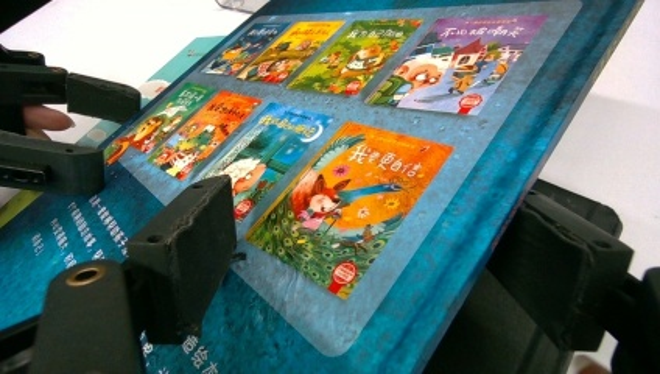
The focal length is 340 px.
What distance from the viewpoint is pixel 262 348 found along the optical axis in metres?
0.071

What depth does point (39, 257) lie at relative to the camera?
0.140 m

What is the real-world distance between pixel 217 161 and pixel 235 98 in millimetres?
50

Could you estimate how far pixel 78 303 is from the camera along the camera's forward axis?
0.052 meters

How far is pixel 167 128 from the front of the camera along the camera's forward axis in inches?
6.96

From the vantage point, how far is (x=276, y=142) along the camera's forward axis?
0.391ft

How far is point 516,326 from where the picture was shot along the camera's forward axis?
111mm

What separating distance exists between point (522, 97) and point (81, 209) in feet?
0.599

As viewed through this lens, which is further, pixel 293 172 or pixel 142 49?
pixel 142 49

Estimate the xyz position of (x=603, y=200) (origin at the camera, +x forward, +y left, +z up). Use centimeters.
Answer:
(16.8, -13.7, -0.7)

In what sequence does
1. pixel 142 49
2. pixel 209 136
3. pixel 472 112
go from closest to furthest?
pixel 472 112, pixel 209 136, pixel 142 49

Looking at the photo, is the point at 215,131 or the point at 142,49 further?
the point at 142,49

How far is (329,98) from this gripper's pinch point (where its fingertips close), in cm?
4.2

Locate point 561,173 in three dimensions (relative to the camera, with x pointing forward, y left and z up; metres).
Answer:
(0.179, -0.124, 0.007)

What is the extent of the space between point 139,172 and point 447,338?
0.490 ft

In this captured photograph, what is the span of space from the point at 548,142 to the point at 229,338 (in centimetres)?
8.3

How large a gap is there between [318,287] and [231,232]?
1.14 inches

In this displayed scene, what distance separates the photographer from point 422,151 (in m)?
0.086

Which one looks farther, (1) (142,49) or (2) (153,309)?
(1) (142,49)

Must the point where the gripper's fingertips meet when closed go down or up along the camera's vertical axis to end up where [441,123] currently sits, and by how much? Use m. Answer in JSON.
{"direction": "up", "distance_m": 0.023}

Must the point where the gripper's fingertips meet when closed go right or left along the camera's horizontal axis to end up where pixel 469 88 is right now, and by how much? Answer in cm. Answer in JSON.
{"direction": "right", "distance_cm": 3.0}

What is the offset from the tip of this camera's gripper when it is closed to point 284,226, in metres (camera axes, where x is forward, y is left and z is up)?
(-0.023, 0.021, -0.004)

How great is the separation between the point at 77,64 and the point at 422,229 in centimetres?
38.4

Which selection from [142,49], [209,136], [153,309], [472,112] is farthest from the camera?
[142,49]

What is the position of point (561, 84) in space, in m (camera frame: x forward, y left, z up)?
(0.081, -0.056, 0.025)

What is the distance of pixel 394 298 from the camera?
6.6cm

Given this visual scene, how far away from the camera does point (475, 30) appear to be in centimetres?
11.1
